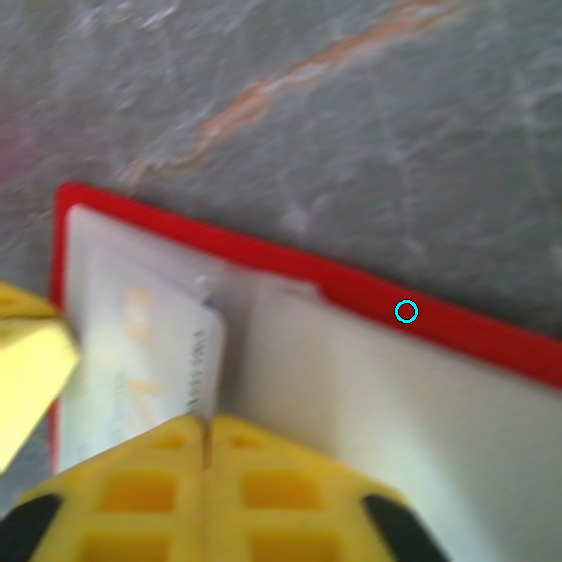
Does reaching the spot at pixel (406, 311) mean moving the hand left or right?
right
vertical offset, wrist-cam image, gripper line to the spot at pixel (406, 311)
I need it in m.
up 0.030m
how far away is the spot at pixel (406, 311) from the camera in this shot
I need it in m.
0.079m
